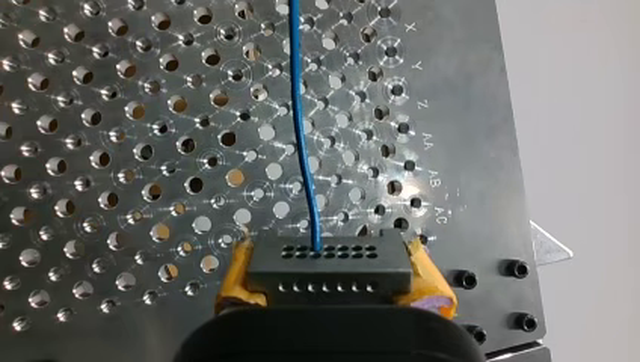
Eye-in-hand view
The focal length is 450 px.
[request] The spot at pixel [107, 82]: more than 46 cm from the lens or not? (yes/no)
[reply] no
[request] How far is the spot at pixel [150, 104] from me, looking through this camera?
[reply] about 22.0 cm
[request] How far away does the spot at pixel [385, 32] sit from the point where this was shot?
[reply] about 23.5 cm
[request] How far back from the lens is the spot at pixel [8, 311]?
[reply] about 21.4 cm
